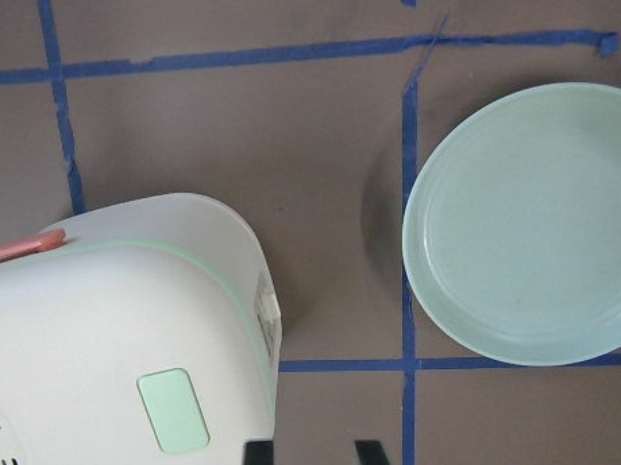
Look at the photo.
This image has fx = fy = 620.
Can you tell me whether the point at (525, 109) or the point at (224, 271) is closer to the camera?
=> the point at (224, 271)
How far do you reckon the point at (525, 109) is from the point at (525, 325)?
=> 0.16m
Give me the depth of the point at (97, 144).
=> 0.45m
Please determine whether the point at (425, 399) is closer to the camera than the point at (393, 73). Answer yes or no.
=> no
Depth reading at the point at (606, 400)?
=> 0.49m
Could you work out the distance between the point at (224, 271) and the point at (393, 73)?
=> 0.19m
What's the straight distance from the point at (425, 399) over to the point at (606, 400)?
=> 0.14m
